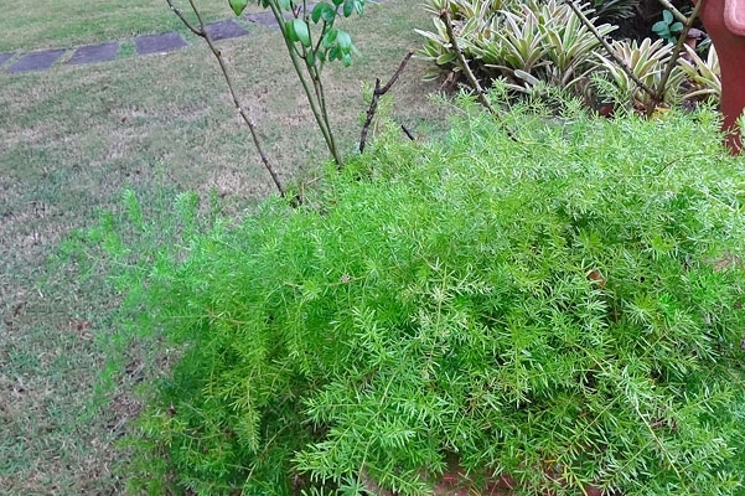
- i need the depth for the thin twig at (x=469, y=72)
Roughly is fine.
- It's 5 feet away.
